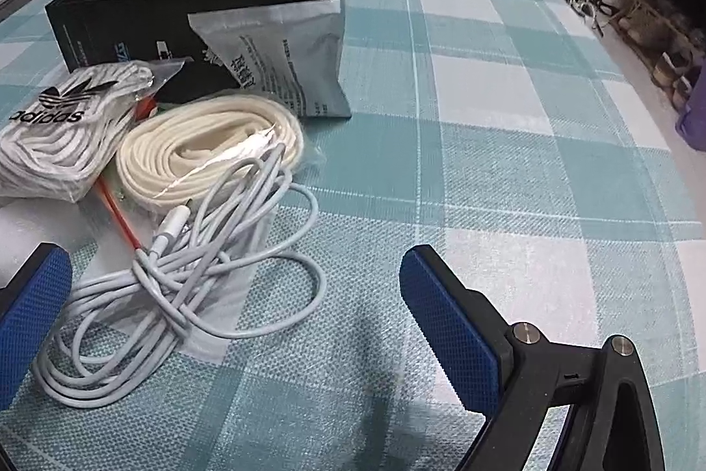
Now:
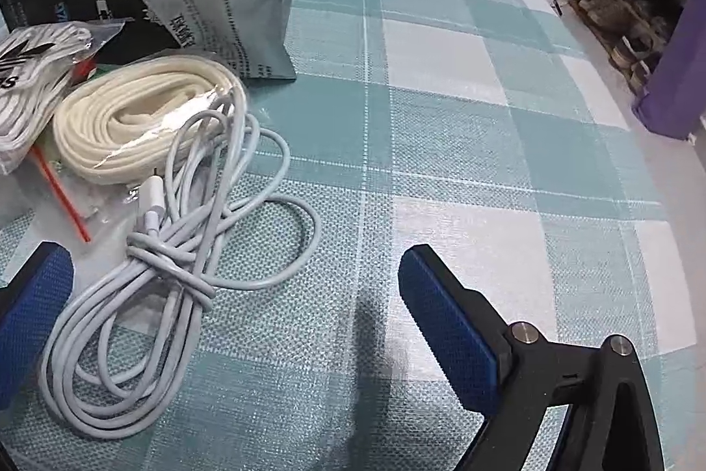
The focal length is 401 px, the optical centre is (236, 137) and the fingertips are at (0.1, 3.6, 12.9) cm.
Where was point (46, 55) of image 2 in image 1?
[110, 92]
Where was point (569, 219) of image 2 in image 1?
[613, 244]
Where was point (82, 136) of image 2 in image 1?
[145, 169]
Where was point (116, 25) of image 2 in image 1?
[176, 65]
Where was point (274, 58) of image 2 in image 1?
[330, 96]
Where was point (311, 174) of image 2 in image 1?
[367, 209]
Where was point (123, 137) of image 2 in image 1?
[184, 171]
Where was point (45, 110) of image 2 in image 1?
[110, 143]
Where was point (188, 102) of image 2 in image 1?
[247, 139]
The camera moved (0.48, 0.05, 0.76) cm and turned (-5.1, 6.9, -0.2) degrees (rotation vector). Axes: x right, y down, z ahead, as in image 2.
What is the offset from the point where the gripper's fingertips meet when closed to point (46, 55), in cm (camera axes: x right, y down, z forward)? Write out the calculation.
In image 1: (110, 92)
Lens distortion: too large to triangulate
Depth ≈ 15.6 cm
Right of the camera ≈ -8.2 cm
Down from the camera ≈ -3.5 cm
From the fingertips = (right, down, depth) − fingertips = (-8.2, -3.5, 15.6) − (0.1, 3.6, 12.9) = (-8.3, -7.1, 2.7) cm
Would closing now pinch that exact spot? no
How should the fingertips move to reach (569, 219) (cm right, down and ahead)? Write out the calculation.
In image 1: (613, 244)
Lens distortion: too large to triangulate
Depth ≈ 13.9 cm
Right of the camera ≈ 16.0 cm
Down from the camera ≈ 3.9 cm
From the fingertips = (right, down, depth) − fingertips = (16.0, 3.9, 13.9) − (0.1, 3.6, 12.9) = (15.9, 0.3, 1.0) cm
Would closing now pinch that exact spot? no
